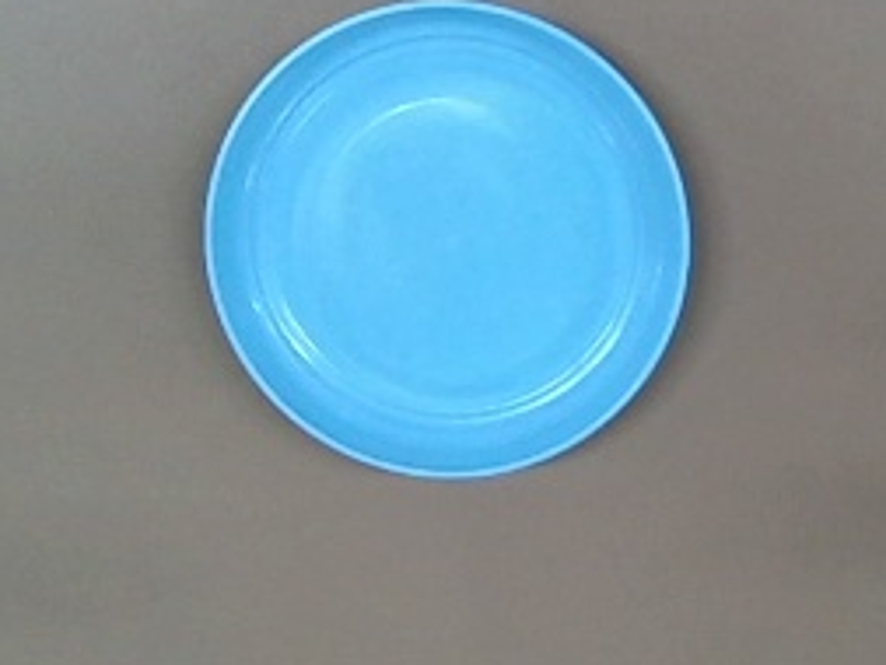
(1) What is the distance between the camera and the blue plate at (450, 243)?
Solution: 579 mm, roughly.
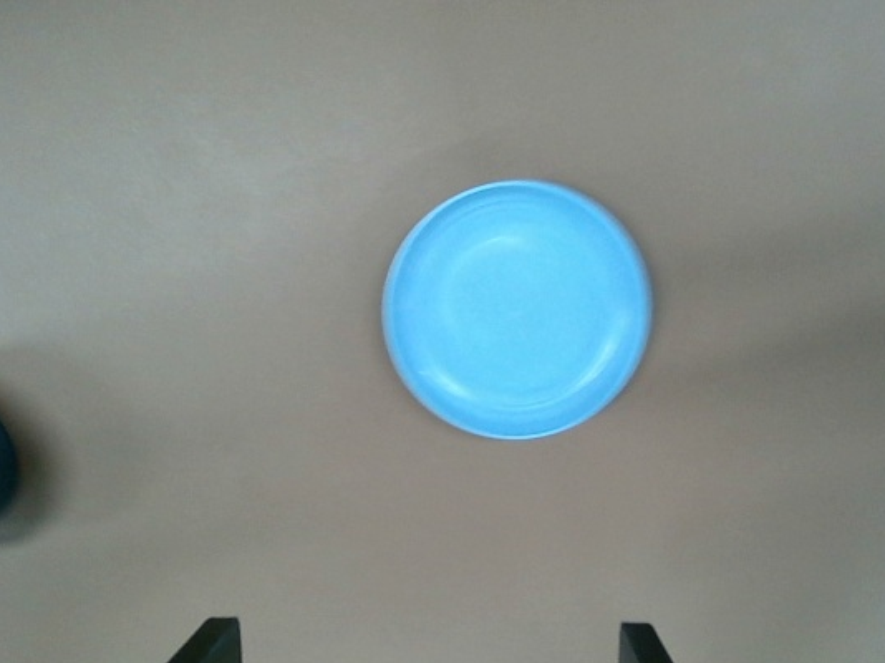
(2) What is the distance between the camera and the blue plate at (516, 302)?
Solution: 507 mm, roughly.
